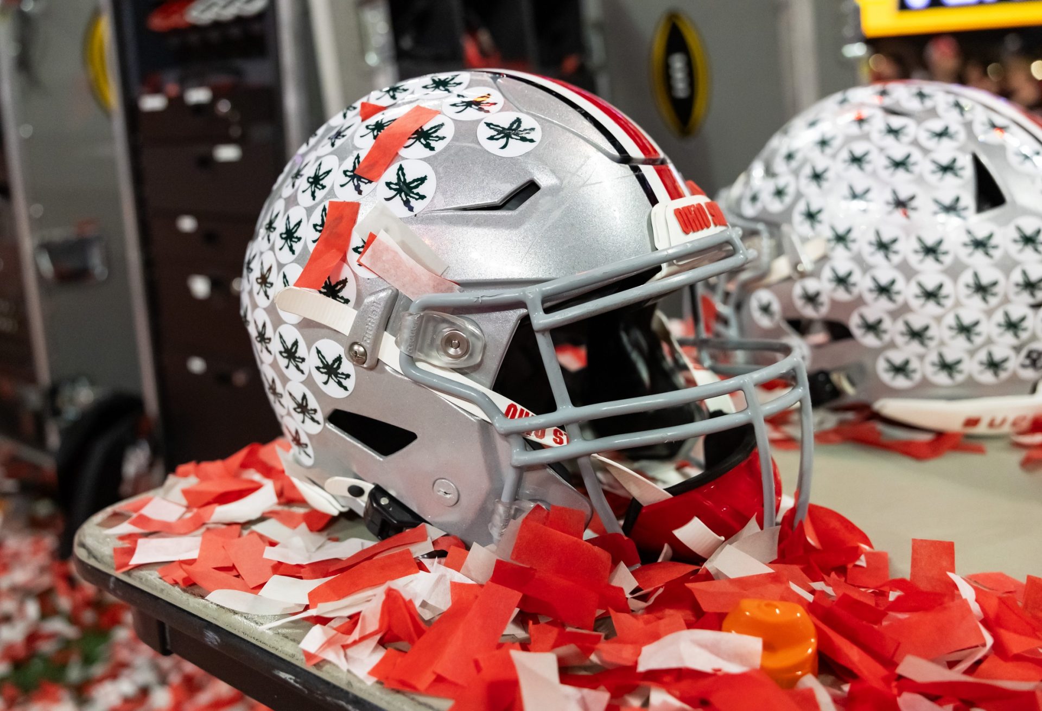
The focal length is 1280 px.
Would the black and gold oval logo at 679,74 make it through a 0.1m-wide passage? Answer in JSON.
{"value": true}
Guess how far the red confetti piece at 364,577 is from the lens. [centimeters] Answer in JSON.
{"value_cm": 65.8}
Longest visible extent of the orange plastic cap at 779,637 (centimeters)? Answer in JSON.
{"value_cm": 4.7}
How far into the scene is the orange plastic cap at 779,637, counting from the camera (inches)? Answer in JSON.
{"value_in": 23.1}
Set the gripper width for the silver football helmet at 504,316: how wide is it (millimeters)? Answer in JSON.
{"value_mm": 253}
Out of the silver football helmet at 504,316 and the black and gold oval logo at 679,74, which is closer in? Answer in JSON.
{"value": "silver football helmet"}
